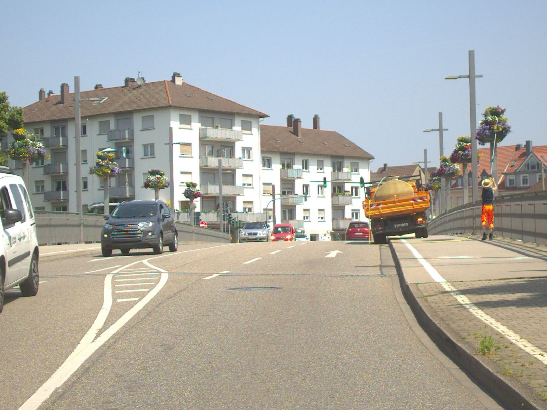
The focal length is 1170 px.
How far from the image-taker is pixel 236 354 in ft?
34.6

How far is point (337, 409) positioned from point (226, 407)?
753mm

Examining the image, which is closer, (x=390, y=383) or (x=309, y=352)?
(x=390, y=383)

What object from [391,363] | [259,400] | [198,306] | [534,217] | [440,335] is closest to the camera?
[259,400]

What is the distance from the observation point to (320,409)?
25.8ft

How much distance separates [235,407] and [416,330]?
481 cm

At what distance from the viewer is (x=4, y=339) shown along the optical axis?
11.4 m

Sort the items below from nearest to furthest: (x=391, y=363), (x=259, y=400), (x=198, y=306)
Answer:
1. (x=259, y=400)
2. (x=391, y=363)
3. (x=198, y=306)

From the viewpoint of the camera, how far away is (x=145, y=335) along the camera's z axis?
462 inches

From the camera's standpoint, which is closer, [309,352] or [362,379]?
[362,379]

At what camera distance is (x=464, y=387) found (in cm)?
885

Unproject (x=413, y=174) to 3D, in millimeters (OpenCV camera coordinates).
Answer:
(5485, -1207, 46072)

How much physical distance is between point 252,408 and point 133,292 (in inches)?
356

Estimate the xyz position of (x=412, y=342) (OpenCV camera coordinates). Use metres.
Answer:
(1.34, 1.32, 11.34)

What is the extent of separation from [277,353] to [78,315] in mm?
3806

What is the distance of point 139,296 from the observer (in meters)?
16.1

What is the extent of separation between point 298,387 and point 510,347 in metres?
2.11

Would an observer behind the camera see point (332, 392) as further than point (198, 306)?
No

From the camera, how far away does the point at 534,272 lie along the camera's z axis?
57.0 feet

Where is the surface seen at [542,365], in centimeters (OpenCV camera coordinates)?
(203, 121, 888)

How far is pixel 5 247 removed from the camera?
14263 mm

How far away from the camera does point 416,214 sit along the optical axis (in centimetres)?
4422

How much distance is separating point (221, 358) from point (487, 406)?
2.78m
